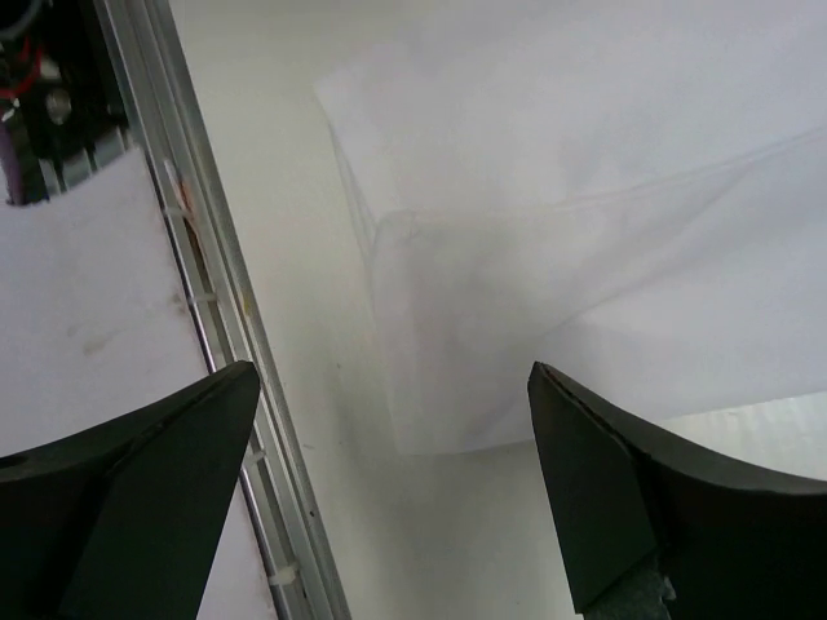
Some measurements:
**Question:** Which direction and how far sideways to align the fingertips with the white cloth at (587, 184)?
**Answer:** right by 0.078 m

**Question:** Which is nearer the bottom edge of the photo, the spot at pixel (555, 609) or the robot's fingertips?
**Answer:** the spot at pixel (555, 609)

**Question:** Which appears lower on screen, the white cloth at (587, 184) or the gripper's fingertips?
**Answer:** the gripper's fingertips

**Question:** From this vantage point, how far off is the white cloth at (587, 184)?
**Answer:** roughly 0.211 m

